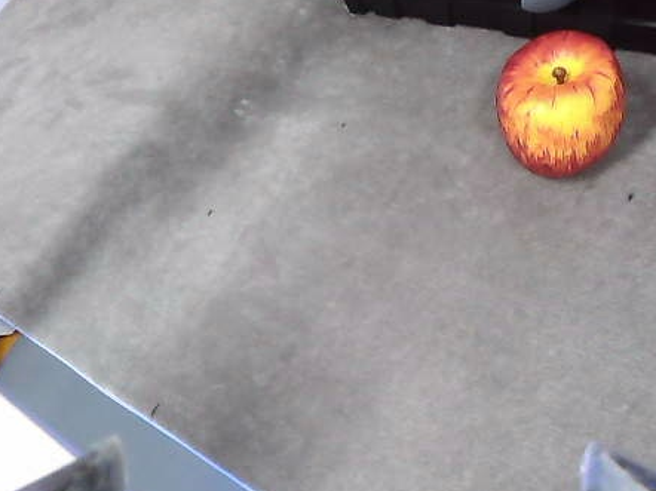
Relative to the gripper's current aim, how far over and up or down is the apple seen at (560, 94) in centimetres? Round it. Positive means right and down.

(11, -6)

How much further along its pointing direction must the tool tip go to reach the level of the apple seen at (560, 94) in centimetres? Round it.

26

